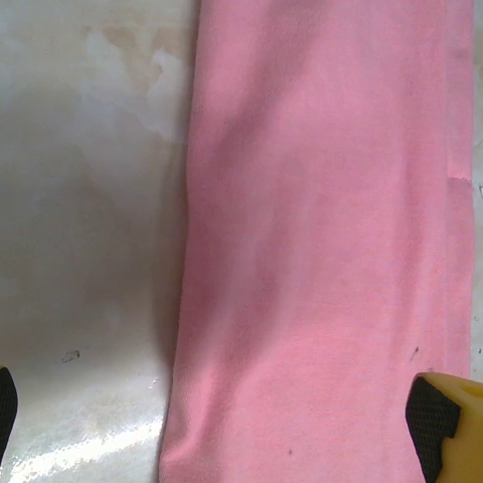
The pink cloth @ (327, 284) lies ahead of the gripper tips, along the gripper axis, by 0.073 m.
The pink cloth @ (327, 284) lies to the gripper's right.
